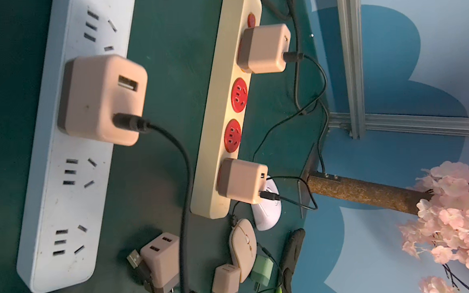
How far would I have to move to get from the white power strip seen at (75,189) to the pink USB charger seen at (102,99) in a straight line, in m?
I get 0.068 meters.

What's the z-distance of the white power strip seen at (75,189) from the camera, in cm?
Depth: 15.5 centimeters.

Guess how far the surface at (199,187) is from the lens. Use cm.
About 30.5 centimeters.

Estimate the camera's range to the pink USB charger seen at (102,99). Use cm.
Its depth is about 12.2 centimeters.

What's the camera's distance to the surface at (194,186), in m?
I'd estimate 0.307 meters.

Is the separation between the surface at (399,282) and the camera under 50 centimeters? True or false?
false

